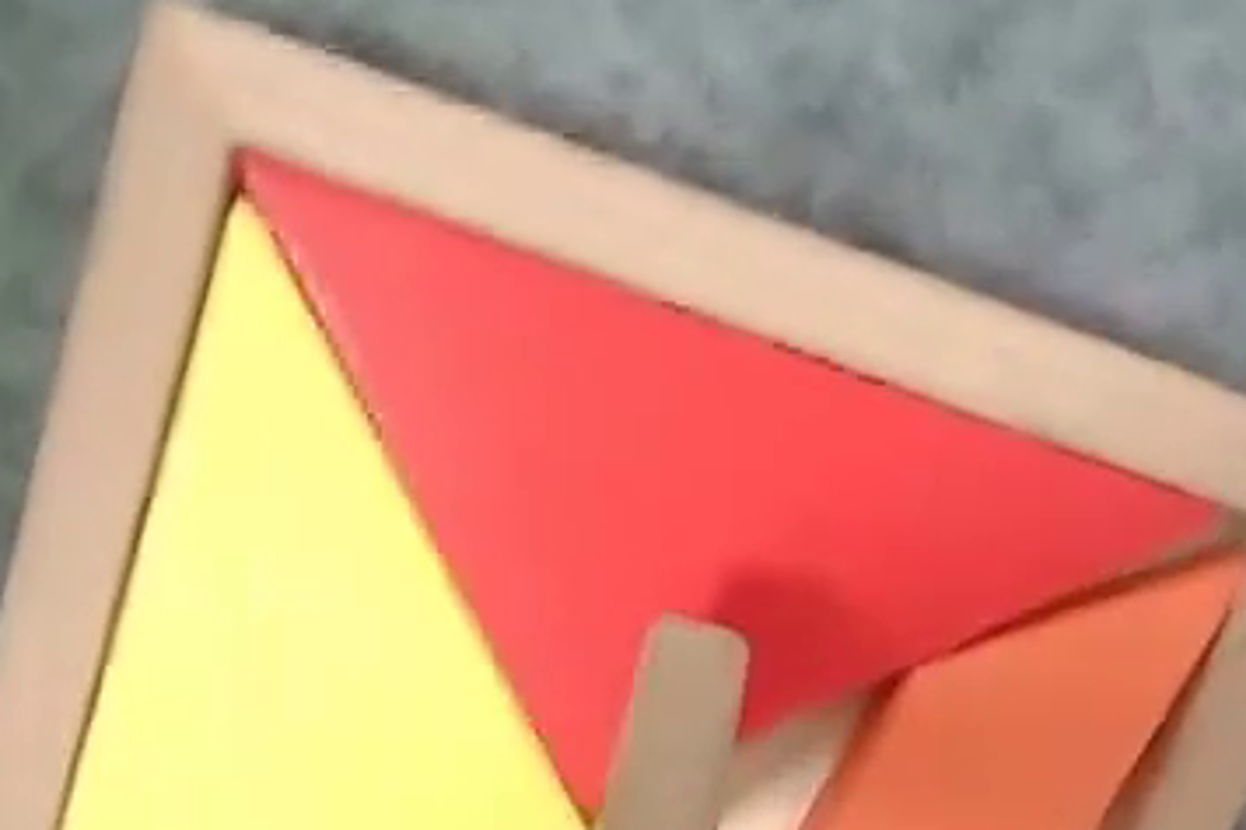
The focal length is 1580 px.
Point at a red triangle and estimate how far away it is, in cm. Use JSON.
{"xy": [621, 464], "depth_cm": 15.7}
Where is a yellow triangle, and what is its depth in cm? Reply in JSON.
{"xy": [316, 768], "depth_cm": 16.3}
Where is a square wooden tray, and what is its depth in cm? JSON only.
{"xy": [215, 89], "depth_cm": 14.7}
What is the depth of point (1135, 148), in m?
0.17
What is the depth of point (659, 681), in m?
0.13
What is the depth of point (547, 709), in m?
0.16
